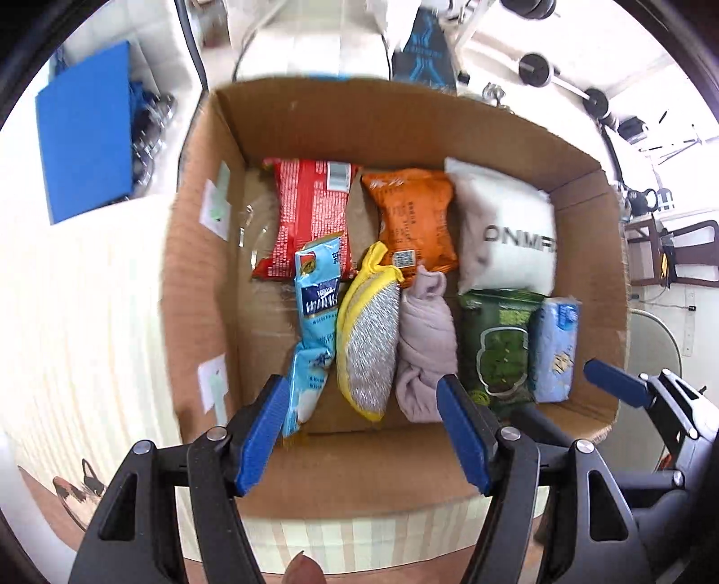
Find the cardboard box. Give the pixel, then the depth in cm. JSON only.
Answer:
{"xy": [315, 121], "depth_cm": 18.5}

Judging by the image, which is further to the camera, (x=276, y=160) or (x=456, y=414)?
(x=276, y=160)

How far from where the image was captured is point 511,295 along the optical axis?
0.692 feet

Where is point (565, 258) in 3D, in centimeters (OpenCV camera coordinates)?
(21.9, -4.9, 23.4)

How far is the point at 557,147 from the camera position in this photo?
183mm

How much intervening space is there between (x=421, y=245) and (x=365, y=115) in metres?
0.116

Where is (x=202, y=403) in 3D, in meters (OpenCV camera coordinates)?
(-0.100, 0.063, 0.146)

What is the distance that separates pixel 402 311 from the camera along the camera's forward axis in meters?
0.214

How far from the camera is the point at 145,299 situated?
21.3 centimetres

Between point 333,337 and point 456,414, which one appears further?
point 333,337

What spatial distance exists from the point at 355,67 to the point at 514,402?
0.829 meters

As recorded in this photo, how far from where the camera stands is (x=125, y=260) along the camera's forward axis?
0.682ft

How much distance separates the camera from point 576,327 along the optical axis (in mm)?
202

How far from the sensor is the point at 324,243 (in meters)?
0.192

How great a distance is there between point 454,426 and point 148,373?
27.9cm

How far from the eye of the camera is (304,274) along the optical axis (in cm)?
18.9

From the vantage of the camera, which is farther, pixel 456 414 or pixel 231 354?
pixel 231 354

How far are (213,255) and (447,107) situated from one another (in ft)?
0.674
